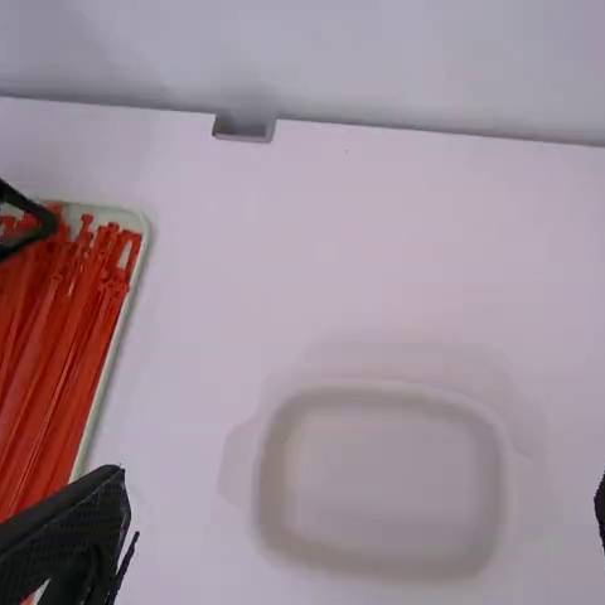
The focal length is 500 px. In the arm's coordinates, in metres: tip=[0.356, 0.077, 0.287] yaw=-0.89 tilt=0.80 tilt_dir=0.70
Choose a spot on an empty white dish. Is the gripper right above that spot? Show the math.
Empty white dish: pixel (387, 472)
Going straight down, the gripper lands at: (375, 488)
Error right in the image ≈ 0.010 m
Error up in the image ≈ 0.012 m
Image right, in the arm's axes = (cos(yaw), sin(yaw)) = (cos(-0.89), sin(-0.89)) = (0.629, -0.777)
Image up, in the arm's axes = (-sin(yaw), cos(yaw)) = (0.777, 0.629)
Move = error right × image right + error up × image up = 0.010 × (0.629, -0.777) + 0.012 × (0.777, 0.629) = (0.016, 0.000) m
Target = tip + move = (0.356, 0.077) + (0.016, 0.000) = (0.372, 0.077) m
Distance to move = √(0.016² + 0.000²) = 0.016 m
Lined up (within 0.02 m)? 0.016 < 0.02, so yes
